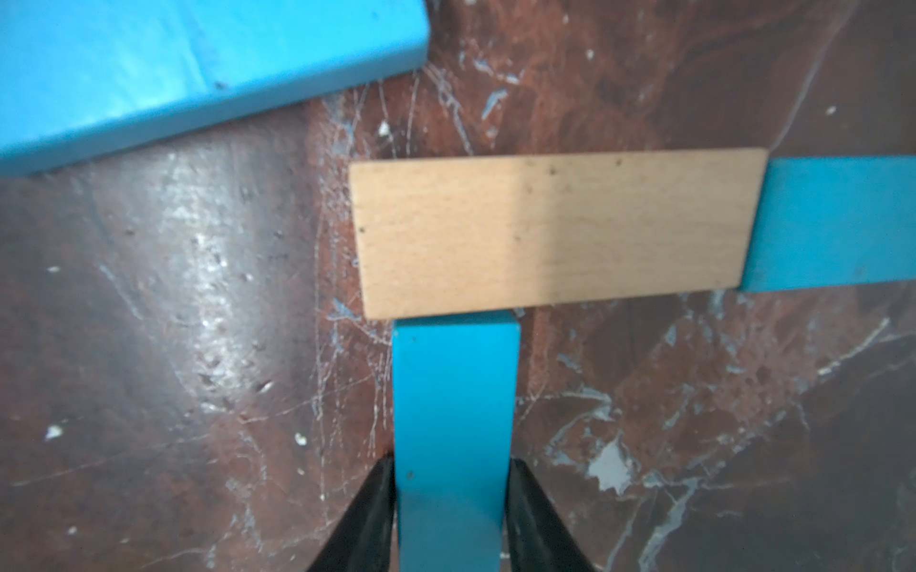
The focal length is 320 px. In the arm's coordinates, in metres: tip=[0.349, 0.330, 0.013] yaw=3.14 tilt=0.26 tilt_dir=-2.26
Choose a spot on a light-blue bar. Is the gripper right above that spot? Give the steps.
Light-blue bar: pixel (816, 225)
Spot straight below the gripper: (451, 469)
Error right in the picture: about 0.084 m
Error up in the picture: about 0.067 m
Picture right, in the arm's axes = (cos(yaw), sin(yaw)) = (cos(3.14), sin(3.14)) = (-1.000, 0.002)
Picture up, in the arm's axes = (-sin(yaw), cos(yaw)) = (-0.002, -1.000)
Move = error right * picture right + error up * picture up = 0.084 * (-1.000, 0.002) + 0.067 * (-0.002, -1.000) = (-0.084, -0.067) m
New position = tip + move = (0.349, 0.330) + (-0.084, -0.067) = (0.265, 0.263) m
Distance to move = sqrt((-0.084)^2 + (-0.067)^2) = 0.107 m
Lined up (within 0.02 m)? 0.107 >= 0.02, so no
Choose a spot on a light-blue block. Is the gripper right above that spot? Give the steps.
Light-blue block: pixel (456, 354)
Spot straight below the gripper: (451, 469)
Error right in the picture: about -0.002 m
Error up in the picture: about 0.041 m
Picture right, in the arm's axes = (cos(yaw), sin(yaw)) = (cos(3.14), sin(3.14)) = (-1.000, 0.002)
Picture up, in the arm's axes = (-sin(yaw), cos(yaw)) = (-0.002, -1.000)
Move = error right * picture right + error up * picture up = -0.002 * (-1.000, 0.002) + 0.041 * (-0.002, -1.000) = (0.002, -0.041) m
New position = tip + move = (0.349, 0.330) + (0.002, -0.041) = (0.351, 0.289) m
Distance to move = sqrt(0.002^2 + (-0.041)^2) = 0.041 m
Lined up (within 0.02 m)? 0.041 >= 0.02, so no
